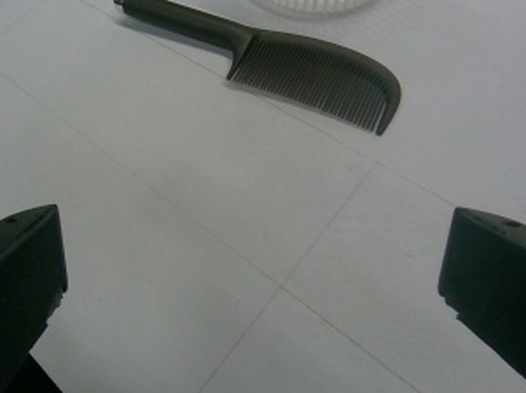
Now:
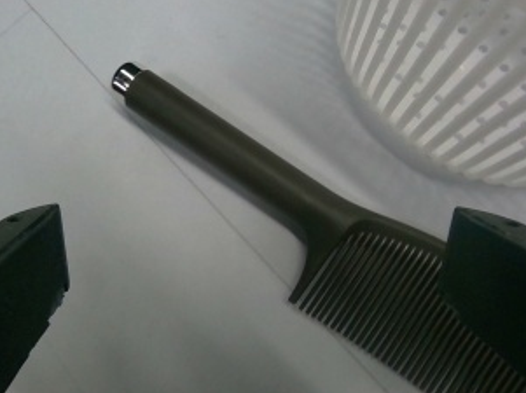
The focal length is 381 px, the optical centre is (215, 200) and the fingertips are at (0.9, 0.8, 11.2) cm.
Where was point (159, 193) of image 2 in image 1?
[145, 54]
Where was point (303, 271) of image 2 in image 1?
[231, 64]
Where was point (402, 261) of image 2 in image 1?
[290, 50]
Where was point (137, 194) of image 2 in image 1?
[132, 57]
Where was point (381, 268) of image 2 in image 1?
[277, 55]
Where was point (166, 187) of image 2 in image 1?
[149, 51]
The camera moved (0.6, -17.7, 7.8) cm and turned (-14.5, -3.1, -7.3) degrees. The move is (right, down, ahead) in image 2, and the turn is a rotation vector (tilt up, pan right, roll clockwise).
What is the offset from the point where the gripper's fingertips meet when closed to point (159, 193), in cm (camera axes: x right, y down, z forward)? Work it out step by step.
Same point in image 1: (145, 54)
Lens distortion: small
With the camera's turn undone = (145, 54) rotated by (14.5, 3.1, 7.3) degrees = (186, -77)
Parallax in y = -77 - 193 = -270 px
Pixels from centre = -77 - 200 = -277 px
Depth = (focal length · move down - pixels from centre · move ahead) / parallax = (381 · (-17.7) - (-277) · 7.8) / (-270) = (-6743.7 - (-2160.6)) / (-270) = -4583.1 / (-270) = 17.0 cm
Right of the camera = (x - centre x) · depth / focal length = (159 - 215) · 17.0 / 381 = -2.5 cm
Down from the camera = (y - centre y) · depth / focal length = (193 - 200) · 17.0 / 381 = -0.3 cm
Offset = (right, down, depth) - fingertips = (-2.5, -0.3, 17.0) - (0.9, 0.8, 11.2) = (-3.4, -1.1, 5.8) cm
Would closing now pinch that exact spot? no
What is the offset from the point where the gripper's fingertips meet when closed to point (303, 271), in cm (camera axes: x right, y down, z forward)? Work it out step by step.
Same point in image 1: (231, 64)
Lens distortion: small
With the camera's turn undone = (231, 64) rotated by (14.5, 3.1, 7.3) degrees = (282, -54)
Parallax in y = -54 - 271 = -325 px
Pixels from centre = -54 - 200 = -254 px
Depth = (focal length · move down - pixels from centre · move ahead) / parallax = (381 · (-17.7) - (-254) · 7.8) / (-325) = (-6743.7 - (-1981.2)) / (-325) = -4762.5 / (-325) = 14.7 cm
Right of the camera = (x - centre x) · depth / focal length = (303 - 215) · 14.7 / 381 = 3.4 cm
Down from the camera = (y - centre y) · depth / focal length = (271 - 200) · 14.7 / 381 = 2.7 cm
Offset = (right, down, depth) - fingertips = (3.4, 2.7, 14.7) - (0.9, 0.8, 11.2) = (2.5, 1.9, 3.5) cm
Would closing now pinch that exact spot? no
